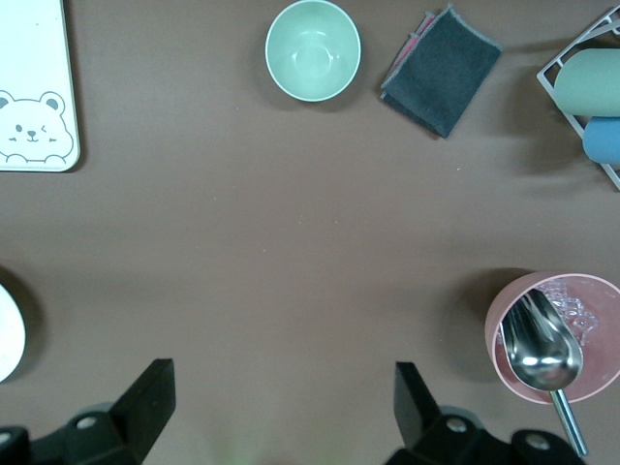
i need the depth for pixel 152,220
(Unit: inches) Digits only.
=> 22.3
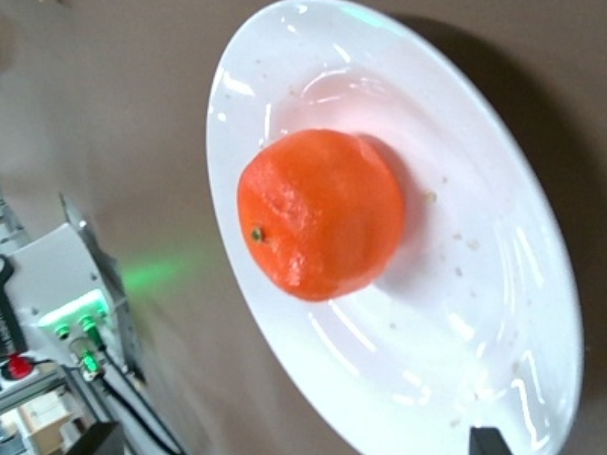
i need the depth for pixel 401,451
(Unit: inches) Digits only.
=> 10.8
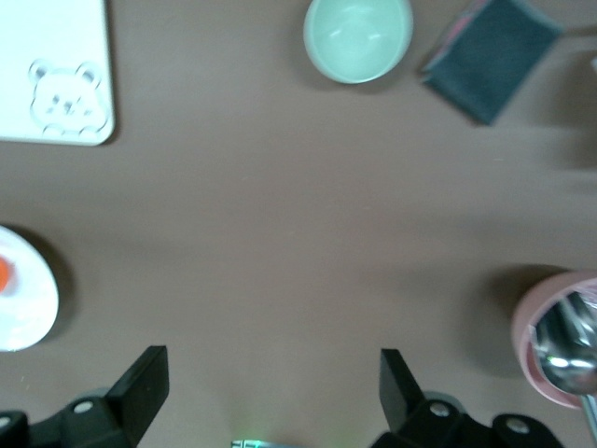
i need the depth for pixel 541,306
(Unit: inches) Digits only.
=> 18.4
